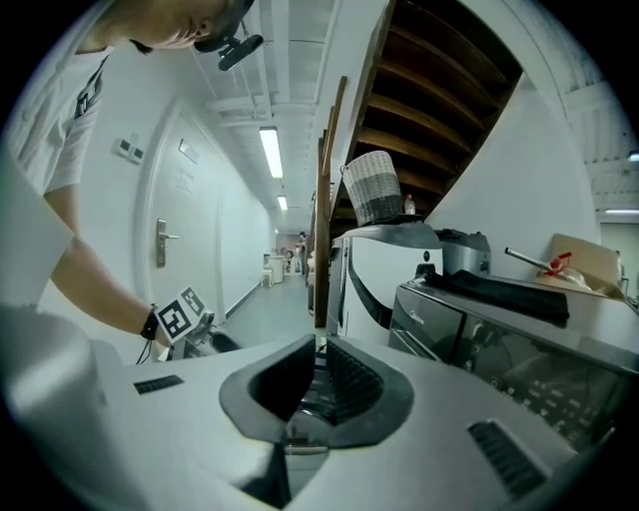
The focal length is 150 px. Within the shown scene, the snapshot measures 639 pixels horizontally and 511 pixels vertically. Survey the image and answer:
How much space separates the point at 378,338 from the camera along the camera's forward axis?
25.19 inches

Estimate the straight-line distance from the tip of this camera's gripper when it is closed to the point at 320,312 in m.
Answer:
1.747

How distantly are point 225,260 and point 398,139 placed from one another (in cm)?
232.3

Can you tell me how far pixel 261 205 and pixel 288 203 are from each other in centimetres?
71.2

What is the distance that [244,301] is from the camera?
2.417 metres

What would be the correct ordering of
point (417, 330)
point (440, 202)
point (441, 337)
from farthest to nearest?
point (440, 202) → point (417, 330) → point (441, 337)

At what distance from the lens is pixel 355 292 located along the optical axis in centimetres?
77.6

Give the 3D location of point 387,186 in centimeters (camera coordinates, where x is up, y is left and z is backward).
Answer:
(43.5, -40.1, -79.7)

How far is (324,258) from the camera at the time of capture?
170.5 centimetres

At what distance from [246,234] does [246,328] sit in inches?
65.53

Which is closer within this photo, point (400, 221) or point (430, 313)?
point (430, 313)

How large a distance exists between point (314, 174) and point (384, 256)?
2.749 metres

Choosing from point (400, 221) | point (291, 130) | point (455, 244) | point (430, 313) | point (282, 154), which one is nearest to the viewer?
point (430, 313)

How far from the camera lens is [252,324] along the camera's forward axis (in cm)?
171.7

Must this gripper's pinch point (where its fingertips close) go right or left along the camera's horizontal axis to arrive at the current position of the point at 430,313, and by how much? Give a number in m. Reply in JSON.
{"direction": "right", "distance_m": 0.219}

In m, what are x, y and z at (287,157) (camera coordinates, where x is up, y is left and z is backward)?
(1.734, 0.558, -2.235)

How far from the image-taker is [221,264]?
1680 mm

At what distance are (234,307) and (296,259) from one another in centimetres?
195.9

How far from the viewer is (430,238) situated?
0.673 metres

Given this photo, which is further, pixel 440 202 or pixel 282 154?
pixel 282 154

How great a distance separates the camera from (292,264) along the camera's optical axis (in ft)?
12.211

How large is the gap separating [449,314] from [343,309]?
71.3 cm

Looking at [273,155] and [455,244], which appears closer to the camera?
[455,244]

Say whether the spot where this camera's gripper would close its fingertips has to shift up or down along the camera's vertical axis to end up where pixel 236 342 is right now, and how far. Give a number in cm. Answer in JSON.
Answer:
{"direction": "down", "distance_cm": 13.1}

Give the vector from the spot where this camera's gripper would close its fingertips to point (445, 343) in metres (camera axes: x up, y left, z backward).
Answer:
(-0.090, -0.221, -0.086)

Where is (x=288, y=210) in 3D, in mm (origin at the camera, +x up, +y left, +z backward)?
(1307, 844, -3822)

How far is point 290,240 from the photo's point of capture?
12.144 feet
